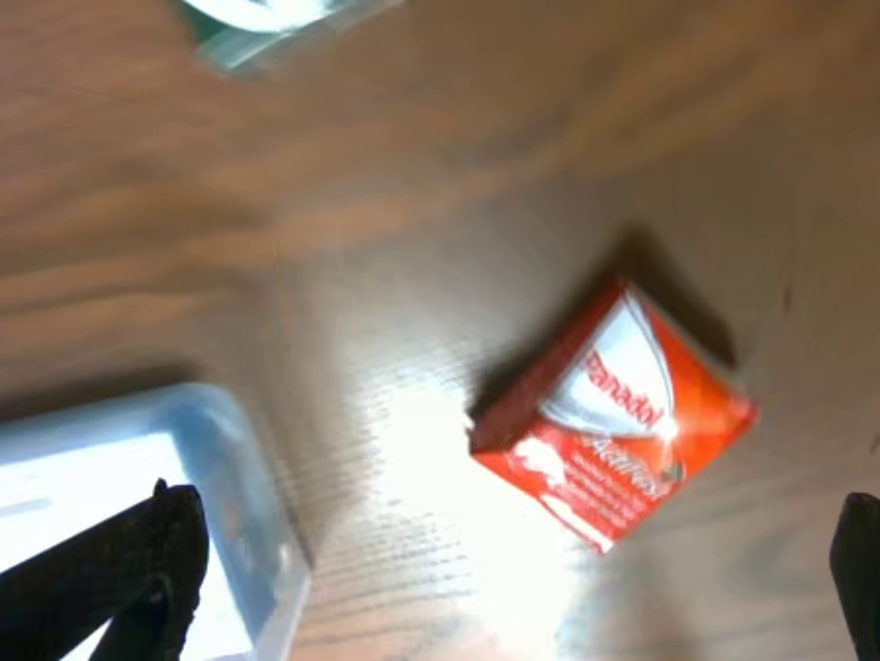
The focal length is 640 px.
Would a 0.2 meters slot accommodate the packet at pixel [616, 417] widthwise? Answer yes or no.
yes

what depth is the packet at pixel [616, 417] at
No need to be exact.
Close to 0.22 meters.

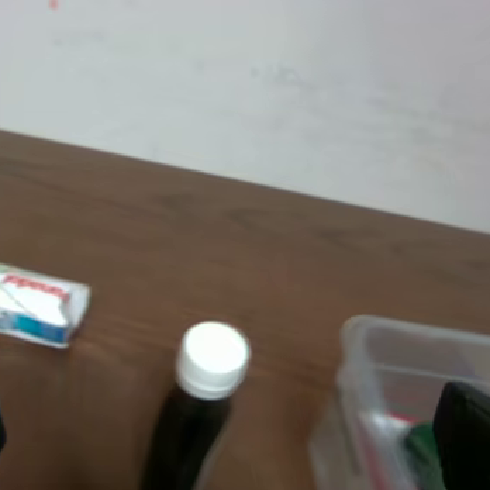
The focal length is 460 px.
Would a 0.07 meters slot accommodate the white cap at pixel [211, 363] widthwise? Answer yes or no.
yes

what depth is the white cap at pixel [211, 363] at
No need to be exact.
Close to 0.19 meters.

